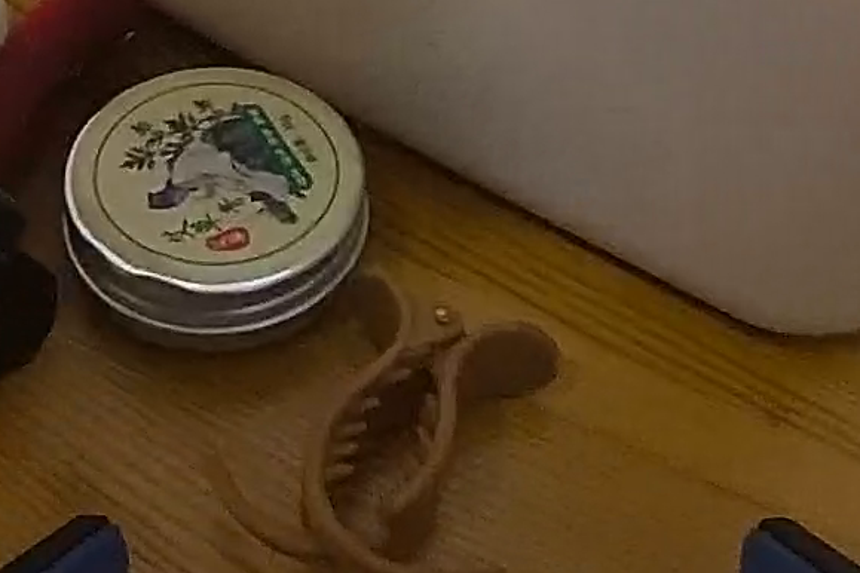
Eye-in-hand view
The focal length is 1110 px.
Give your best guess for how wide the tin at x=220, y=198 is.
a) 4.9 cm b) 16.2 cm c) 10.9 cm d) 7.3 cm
a)
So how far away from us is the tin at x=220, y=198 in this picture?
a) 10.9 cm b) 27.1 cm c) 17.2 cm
c)
